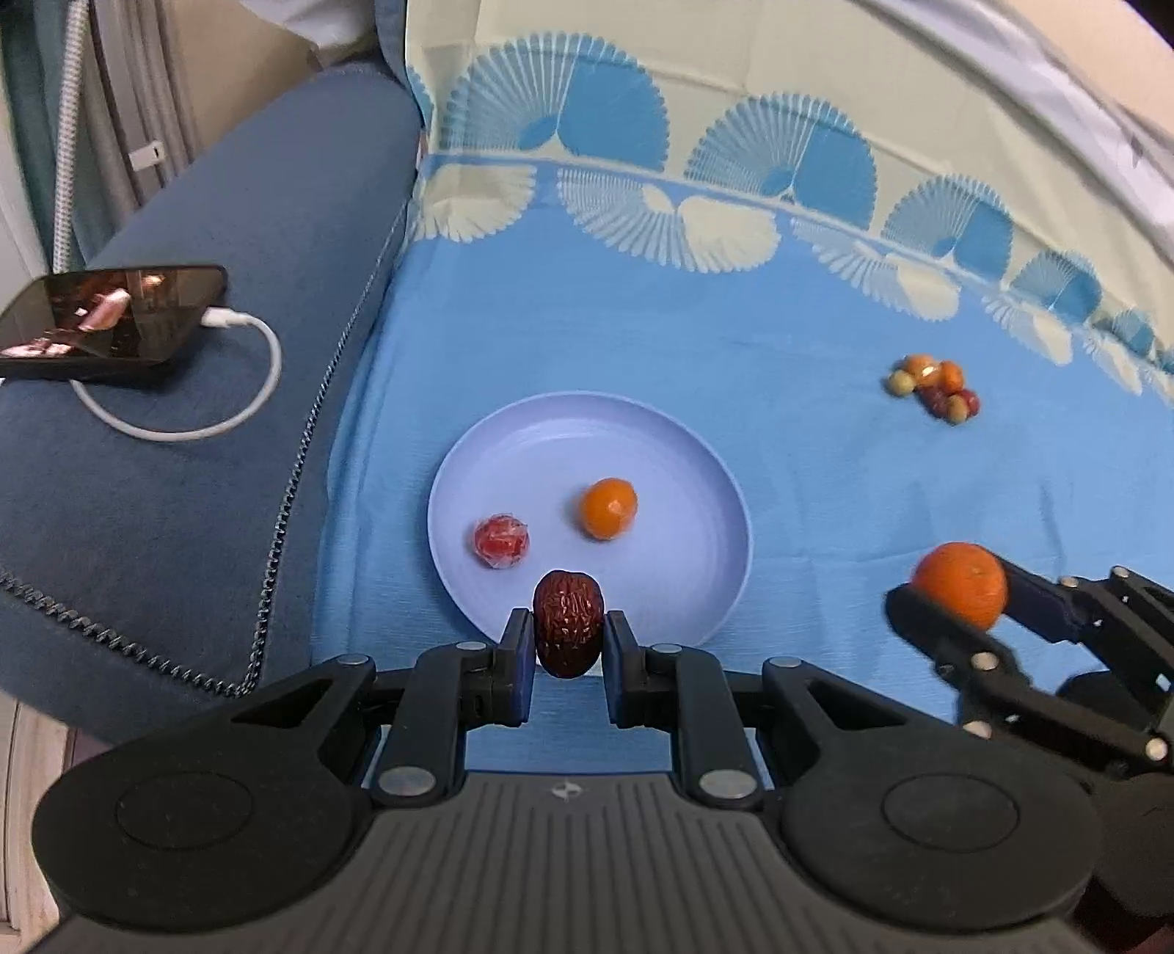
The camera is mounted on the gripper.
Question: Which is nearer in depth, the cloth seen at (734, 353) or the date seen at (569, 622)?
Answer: the date

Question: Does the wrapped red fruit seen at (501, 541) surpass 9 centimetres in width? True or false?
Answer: false

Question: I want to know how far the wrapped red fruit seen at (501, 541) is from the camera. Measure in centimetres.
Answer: approximately 31.4 centimetres

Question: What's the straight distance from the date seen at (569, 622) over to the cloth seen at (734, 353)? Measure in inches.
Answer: approximately 15.8 inches

